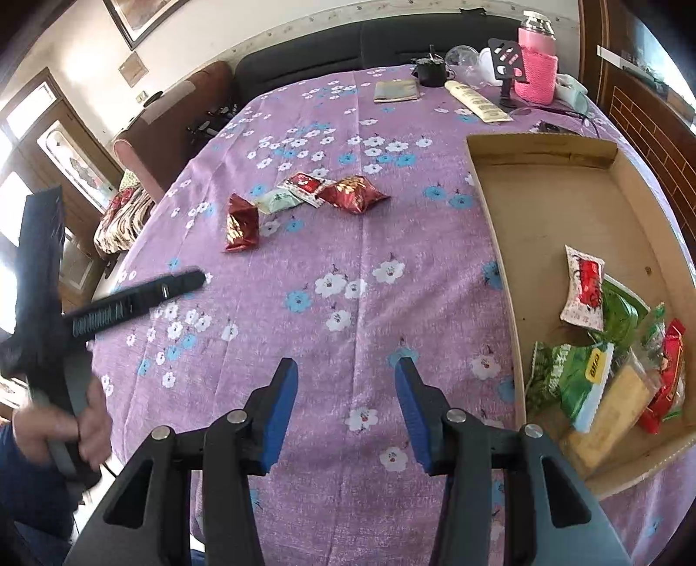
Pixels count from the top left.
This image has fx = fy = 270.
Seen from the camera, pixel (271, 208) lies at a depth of 27.1 centimeters.
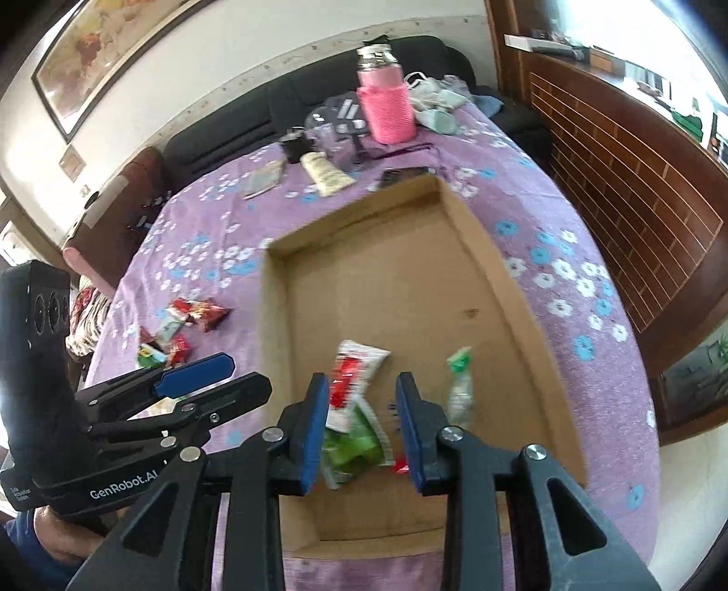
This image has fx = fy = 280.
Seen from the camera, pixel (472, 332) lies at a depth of 21.1 centimeters.
